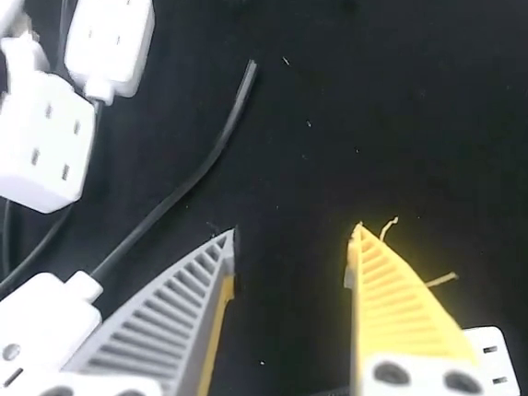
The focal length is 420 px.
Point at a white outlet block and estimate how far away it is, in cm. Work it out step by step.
Position in the image: (48, 123)
Opposite edges: (47, 74), (47, 212)
Size in pixels = 212 - 74 = 138 px
Actual size ≈ 5.7 cm
Distance from the camera = focal length · actual size / size in pixels = 420 · 5.7 / 138 = 17.3 cm
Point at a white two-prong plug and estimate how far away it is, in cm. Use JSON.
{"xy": [111, 29], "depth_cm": 19.4}
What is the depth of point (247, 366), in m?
0.17
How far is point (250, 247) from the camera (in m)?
0.19
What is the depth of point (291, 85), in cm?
23.5
